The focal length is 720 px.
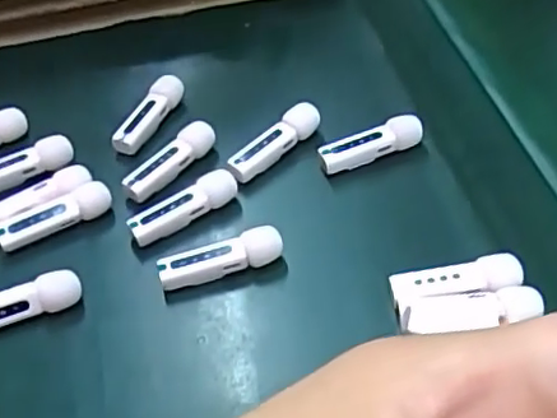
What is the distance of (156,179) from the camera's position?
42.2 centimetres

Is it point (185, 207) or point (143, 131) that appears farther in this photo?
point (143, 131)

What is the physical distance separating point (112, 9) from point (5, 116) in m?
0.132

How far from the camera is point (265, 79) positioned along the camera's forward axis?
0.516 meters

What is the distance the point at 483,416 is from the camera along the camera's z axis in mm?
96

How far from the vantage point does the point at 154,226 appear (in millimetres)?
395

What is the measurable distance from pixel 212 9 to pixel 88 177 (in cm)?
20.7

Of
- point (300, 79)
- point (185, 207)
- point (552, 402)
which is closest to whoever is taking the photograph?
point (552, 402)

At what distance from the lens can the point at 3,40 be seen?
1.788 feet

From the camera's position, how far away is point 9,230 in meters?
0.393

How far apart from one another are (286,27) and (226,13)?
50mm

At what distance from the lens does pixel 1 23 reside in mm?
532

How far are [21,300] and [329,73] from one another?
0.256 meters

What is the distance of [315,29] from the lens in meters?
0.535

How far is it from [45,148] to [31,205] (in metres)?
0.051

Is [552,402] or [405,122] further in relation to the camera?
[405,122]

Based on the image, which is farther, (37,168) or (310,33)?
(310,33)

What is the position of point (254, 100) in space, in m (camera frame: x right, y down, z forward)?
(-0.017, -0.078, 0.515)

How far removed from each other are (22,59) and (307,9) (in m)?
0.221

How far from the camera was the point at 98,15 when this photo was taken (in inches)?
21.47

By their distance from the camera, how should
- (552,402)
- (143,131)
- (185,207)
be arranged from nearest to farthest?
(552,402) < (185,207) < (143,131)

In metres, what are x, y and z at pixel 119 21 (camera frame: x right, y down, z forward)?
(-0.122, -0.144, 0.553)

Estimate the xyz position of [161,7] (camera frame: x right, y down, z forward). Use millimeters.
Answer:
(-89, -154, 553)
